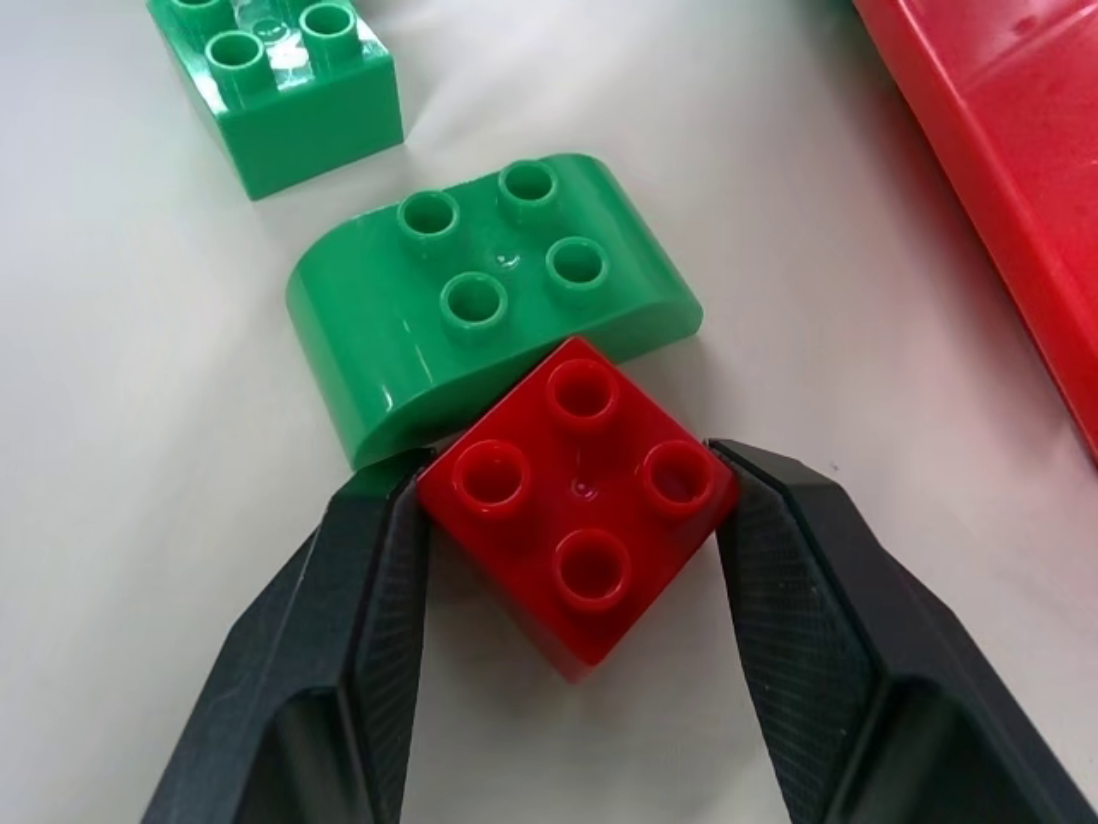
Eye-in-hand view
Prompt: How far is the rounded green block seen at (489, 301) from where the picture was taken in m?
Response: 0.093 m

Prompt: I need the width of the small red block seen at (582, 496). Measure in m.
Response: 0.031 m

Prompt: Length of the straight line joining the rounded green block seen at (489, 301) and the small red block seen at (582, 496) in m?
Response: 0.030 m

